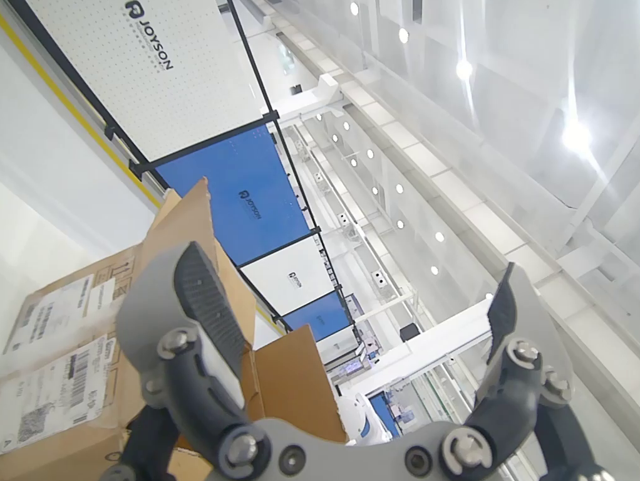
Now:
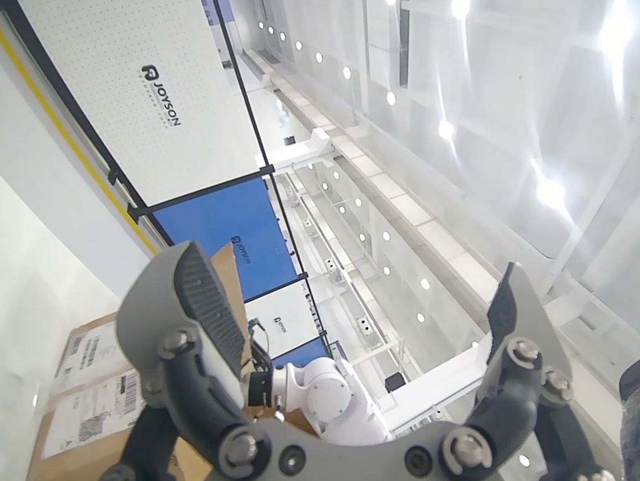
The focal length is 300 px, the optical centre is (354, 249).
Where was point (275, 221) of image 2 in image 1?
[285, 177]
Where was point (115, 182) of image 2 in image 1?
[113, 137]
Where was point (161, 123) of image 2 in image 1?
[152, 67]
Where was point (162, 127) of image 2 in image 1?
[154, 72]
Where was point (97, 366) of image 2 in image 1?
[47, 341]
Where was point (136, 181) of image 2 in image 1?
[134, 135]
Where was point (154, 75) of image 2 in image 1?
[139, 12]
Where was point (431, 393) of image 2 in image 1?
[445, 343]
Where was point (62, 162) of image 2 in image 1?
[50, 117]
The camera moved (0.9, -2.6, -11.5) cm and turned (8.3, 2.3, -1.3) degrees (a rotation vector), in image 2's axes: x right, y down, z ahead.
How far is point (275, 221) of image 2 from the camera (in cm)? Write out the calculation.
In image 1: (285, 177)
Lens distortion: small
With the camera's turn undone = (285, 177) rotated by (-8.3, -2.3, 1.3) degrees = (275, 220)
Parallax in y = 220 − 221 = -1 px, too small to triangulate
Depth ≈ 304.2 cm
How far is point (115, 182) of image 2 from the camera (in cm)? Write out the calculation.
In image 1: (113, 137)
Lens distortion: too large to triangulate
Depth ≈ 219.0 cm
